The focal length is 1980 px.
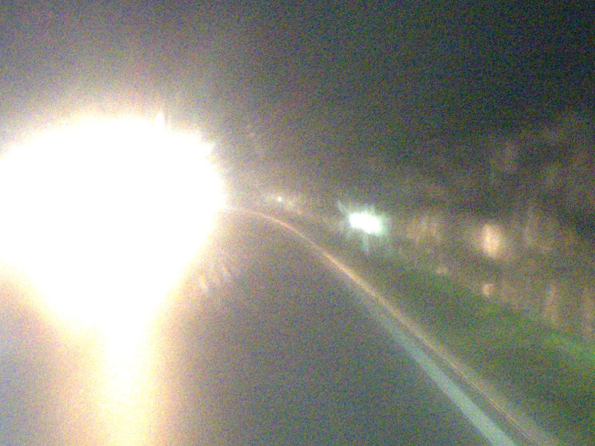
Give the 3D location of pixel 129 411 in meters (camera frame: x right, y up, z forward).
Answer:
(-1.12, -1.25, 13.19)

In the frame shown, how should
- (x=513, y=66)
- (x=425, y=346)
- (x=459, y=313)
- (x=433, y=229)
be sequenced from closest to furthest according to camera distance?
1. (x=425, y=346)
2. (x=459, y=313)
3. (x=433, y=229)
4. (x=513, y=66)

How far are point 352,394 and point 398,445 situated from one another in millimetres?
2762

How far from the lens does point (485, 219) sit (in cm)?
2540

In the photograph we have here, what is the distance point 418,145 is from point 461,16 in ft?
79.8

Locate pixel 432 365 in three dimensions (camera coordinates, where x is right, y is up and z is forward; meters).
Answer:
(1.14, -1.20, 16.87)

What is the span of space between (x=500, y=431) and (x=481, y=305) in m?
9.82

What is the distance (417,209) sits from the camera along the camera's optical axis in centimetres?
3812

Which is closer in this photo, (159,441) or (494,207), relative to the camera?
(159,441)

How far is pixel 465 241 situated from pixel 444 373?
37.1 ft

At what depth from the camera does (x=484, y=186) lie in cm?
2611

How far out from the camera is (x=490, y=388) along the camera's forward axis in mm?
14534

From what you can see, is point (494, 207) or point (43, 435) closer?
point (43, 435)

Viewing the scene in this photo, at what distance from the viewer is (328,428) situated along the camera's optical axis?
488 inches

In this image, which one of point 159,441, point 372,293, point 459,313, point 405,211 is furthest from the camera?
point 405,211

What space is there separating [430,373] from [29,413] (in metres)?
4.49

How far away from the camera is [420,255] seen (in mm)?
33448

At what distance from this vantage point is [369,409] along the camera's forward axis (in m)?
13.4

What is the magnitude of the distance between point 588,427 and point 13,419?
3.69 meters

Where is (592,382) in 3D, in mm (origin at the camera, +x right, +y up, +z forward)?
(2086, -1124, 14051)

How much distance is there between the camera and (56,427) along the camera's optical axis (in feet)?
40.4

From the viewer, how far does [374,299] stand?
2588 cm

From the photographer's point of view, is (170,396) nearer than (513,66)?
Yes
